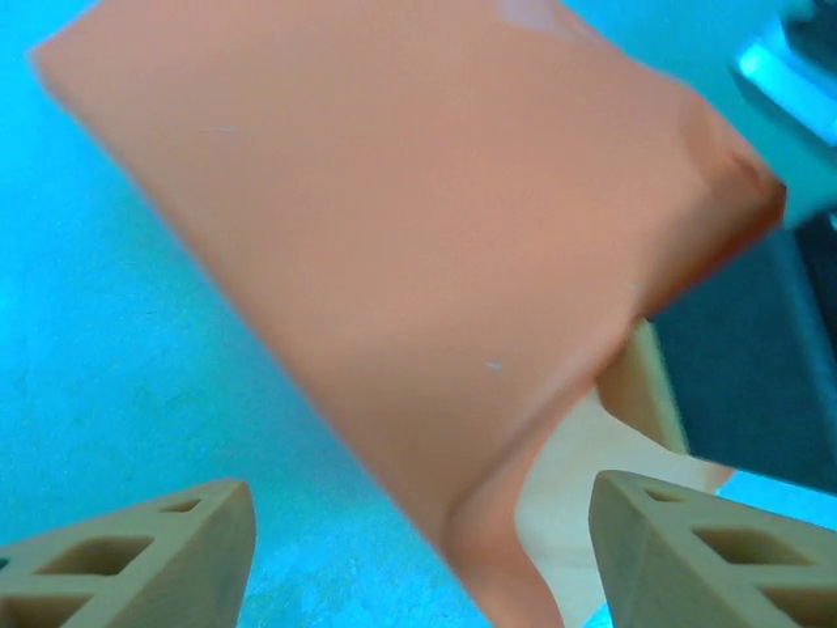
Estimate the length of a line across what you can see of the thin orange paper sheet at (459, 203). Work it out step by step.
Physical span ≈ 14.8 cm
Edges: (277, 355), (632, 61)
Span in pixels = √((632 − 277)² + (355 − 61)²) = 461 px
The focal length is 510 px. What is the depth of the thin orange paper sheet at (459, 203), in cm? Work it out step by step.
Distance from the camera = focal length × physical span / span in pixels = 510 × 14.8 / 461 = 16.4 cm
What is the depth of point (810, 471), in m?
0.112
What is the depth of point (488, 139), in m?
0.161
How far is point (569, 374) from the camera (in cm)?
14.3
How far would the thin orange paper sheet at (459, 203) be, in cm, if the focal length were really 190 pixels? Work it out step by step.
Distance from the camera = focal length × physical span / span in pixels = 190 × 14.8 / 461 = 6.1 cm
